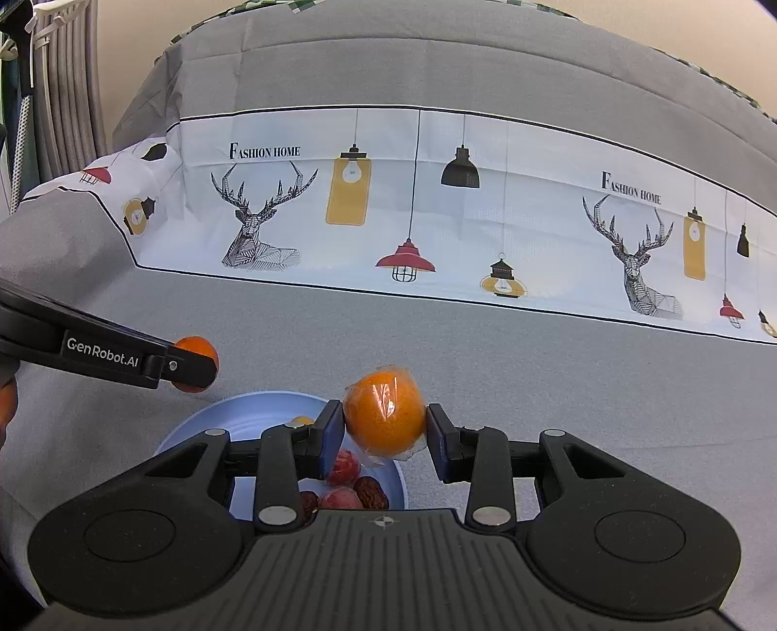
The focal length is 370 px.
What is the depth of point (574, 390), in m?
0.342
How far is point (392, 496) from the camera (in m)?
0.238
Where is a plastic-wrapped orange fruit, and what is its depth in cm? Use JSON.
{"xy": [384, 408], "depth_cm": 13.3}
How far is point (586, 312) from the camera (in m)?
0.451
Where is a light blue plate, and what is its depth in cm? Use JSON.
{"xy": [244, 415], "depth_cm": 29.2}
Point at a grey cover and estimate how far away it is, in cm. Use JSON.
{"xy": [684, 406], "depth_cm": 31.1}
